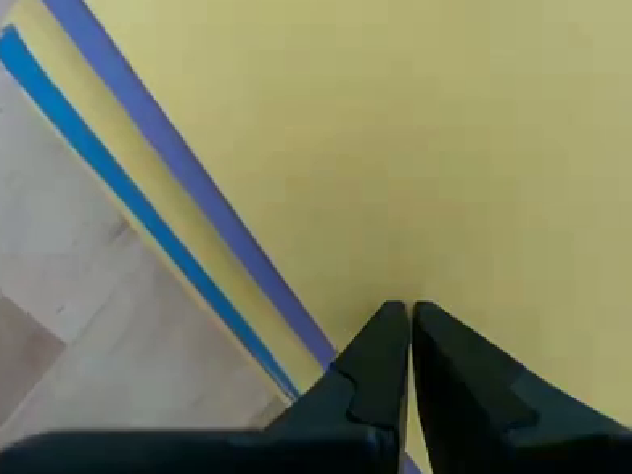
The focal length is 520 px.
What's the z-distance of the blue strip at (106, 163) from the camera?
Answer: 0.124 m.
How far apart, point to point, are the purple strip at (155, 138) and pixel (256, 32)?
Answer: 0.033 m.
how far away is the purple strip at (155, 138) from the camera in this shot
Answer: 0.122 m.
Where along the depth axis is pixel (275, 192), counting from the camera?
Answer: 0.121 m.
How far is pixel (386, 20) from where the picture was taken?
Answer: 0.114 m.
